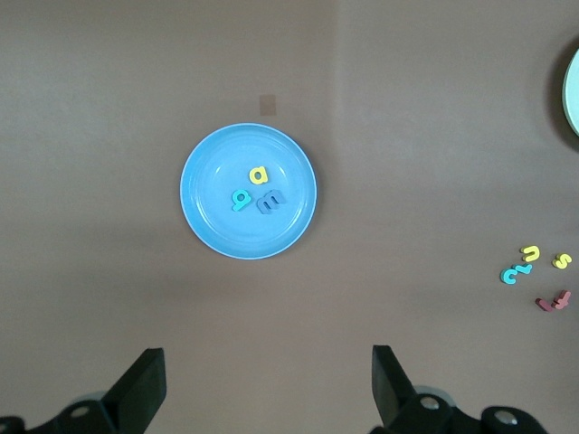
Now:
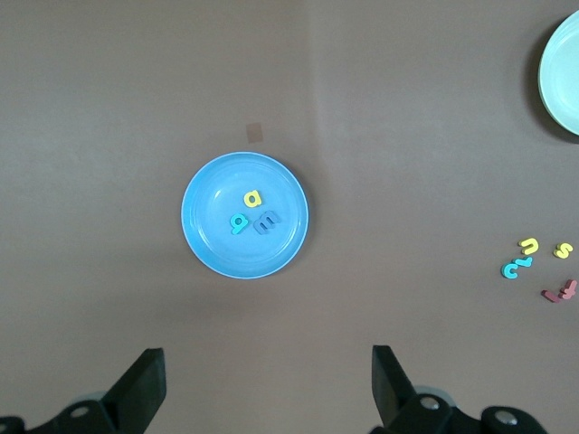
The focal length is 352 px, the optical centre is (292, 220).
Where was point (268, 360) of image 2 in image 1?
[256, 345]
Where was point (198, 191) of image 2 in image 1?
[201, 160]
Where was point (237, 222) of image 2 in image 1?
[239, 199]
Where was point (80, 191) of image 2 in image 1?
[69, 146]
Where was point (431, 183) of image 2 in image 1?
[443, 179]
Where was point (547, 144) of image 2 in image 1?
[562, 153]
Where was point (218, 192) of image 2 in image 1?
[222, 164]
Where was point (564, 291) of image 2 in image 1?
[558, 301]
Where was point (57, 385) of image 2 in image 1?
[23, 355]
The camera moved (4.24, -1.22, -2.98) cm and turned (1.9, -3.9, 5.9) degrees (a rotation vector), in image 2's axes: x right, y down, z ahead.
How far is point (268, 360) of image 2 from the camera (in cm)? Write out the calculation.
In image 1: (256, 345)
Lens distortion: small
With the camera's turn undone = (256, 345) rotated by (-1.9, 3.9, -5.9) degrees = (293, 360)
Disparity in x = 293 - 268 = 25 px
Pixels from centre = 293 - 292 = 1 px
Depth = (focal length * move right - pixels from centre * move ahead) / disparity = (352 * 4.24 - 1 * (-2.98)) / 25 = (1492.48 - (-2.98)) / 25 = 1495.46 / 25 = 59.8 cm
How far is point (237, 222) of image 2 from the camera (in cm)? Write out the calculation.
In image 1: (239, 199)
Lens distortion: small
With the camera's turn undone = (239, 199) rotated by (-1.9, 3.9, -5.9) degrees = (262, 215)
Disparity in x = 262 - 237 = 25 px
Pixels from centre = 262 - 292 = -30 px
Depth = (focal length * move right - pixels from centre * move ahead) / disparity = (352 * 4.24 - (-30) * (-2.98)) / 25 = (1492.48 - 89.4) / 25 = 1403.08 / 25 = 56.1 cm
